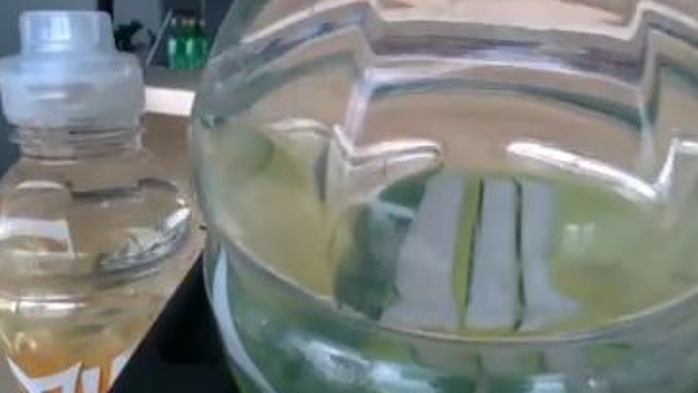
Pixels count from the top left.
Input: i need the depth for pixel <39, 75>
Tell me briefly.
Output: It's about 0.190 metres away.
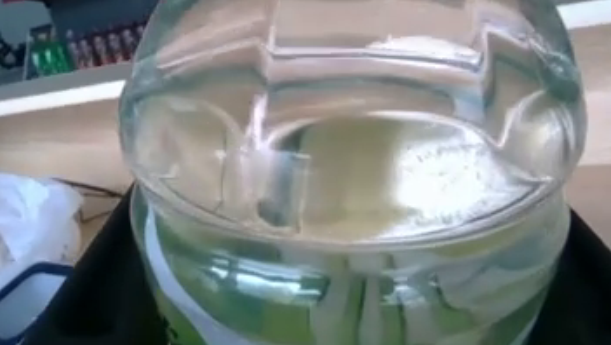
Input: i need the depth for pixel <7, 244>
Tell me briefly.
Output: It's about 0.676 metres away.
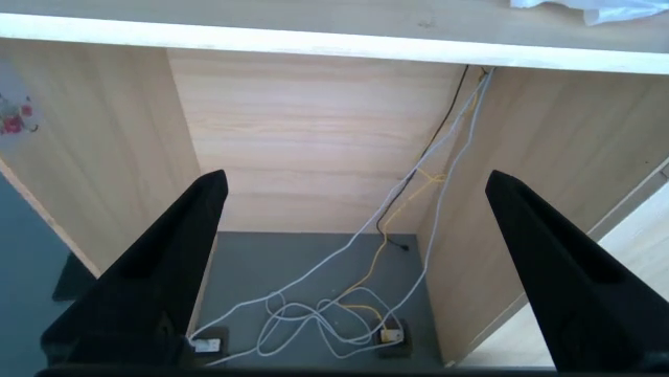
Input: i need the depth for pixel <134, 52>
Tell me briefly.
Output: It's about 0.653 metres away.
